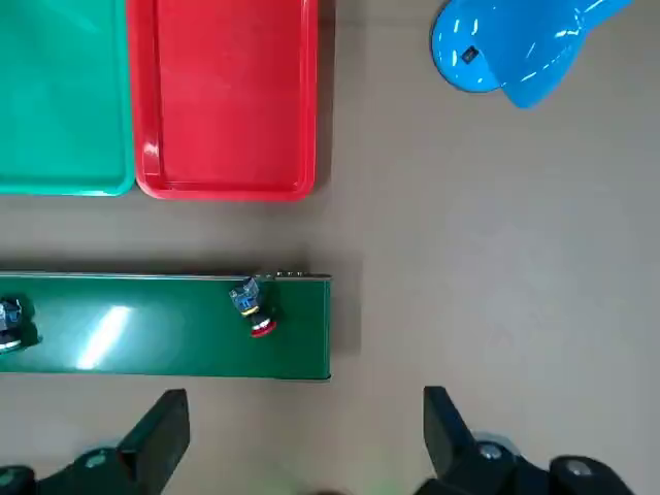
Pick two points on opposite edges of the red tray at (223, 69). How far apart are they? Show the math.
Real size ≈ 26.0 cm
Edge pixels: (133, 100), (316, 100)
Size in the image = 316 - 133 = 183 px
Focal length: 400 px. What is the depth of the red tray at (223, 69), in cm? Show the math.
Distance from the camera = focal length · real size / size in the image = 400 · 26.0 / 183 = 56.8 cm
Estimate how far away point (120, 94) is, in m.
0.589
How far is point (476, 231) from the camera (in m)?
0.620
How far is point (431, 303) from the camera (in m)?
0.641
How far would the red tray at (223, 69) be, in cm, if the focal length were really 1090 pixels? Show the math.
Distance from the camera = focal length · real size / size in the image = 1090 · 26.0 / 183 = 154.9 cm
